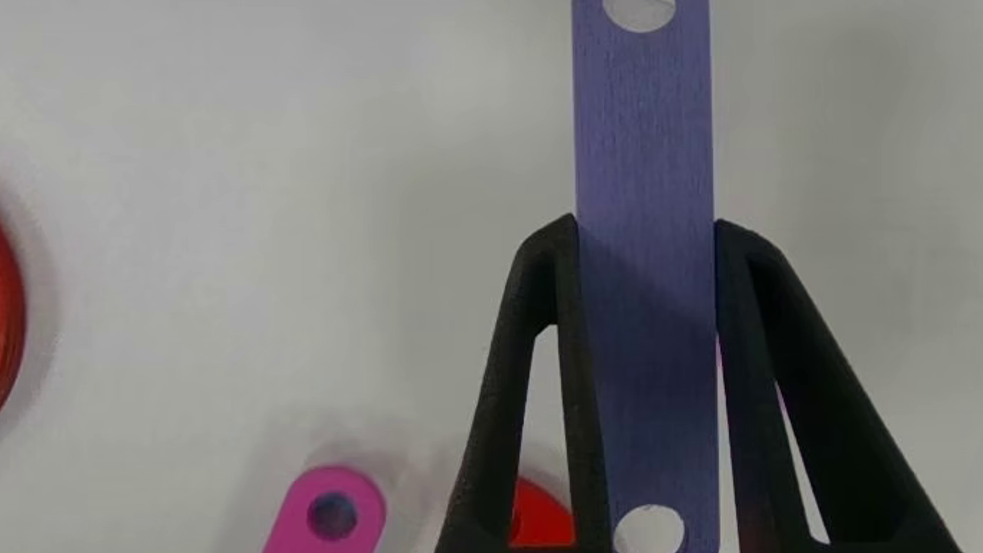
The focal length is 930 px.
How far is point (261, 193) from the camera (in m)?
0.185
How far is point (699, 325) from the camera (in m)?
0.122
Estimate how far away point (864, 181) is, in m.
0.197
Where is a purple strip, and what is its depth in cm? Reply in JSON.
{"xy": [645, 254], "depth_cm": 12.1}
